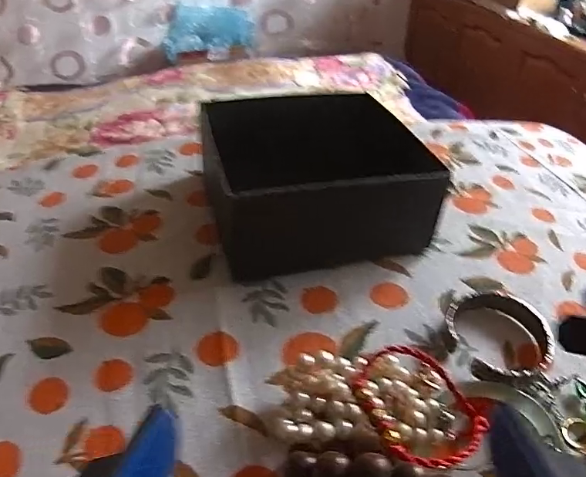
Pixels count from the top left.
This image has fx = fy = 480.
Prompt: Can you estimate how far the wooden beads seen at (397,474) is from the spot at (207,393), in cm? Tell me briefly.
Response: About 9.6 centimeters, straight-line.

Prompt: Which is farther out, the spot at (300,201) or the wooden beads seen at (397,474)? Answer in a sentence.
Response: The spot at (300,201) is the farther one.

Prompt: From this vantage point, how far off is the spot at (15,220), in cm? Answer in a sentence.
Response: That's 30.2 centimeters.

Prompt: Camera-to-spot at (325,316) range, in cm? Tell me briefly.
Response: Roughly 24.5 centimeters.

Prompt: What's the camera depth reading for the spot at (435,61), in cm? Tell me briefly.
Response: Estimated at 206.2 centimeters.

Prompt: Camera distance of the spot at (479,471), in cm? Answer in a sentence.
Response: I'd say 17.5 centimeters.

Prompt: Quick one: depth of the spot at (207,393), in cm? Answer in a sentence.
Response: It's roughly 20.4 centimeters from the lens.

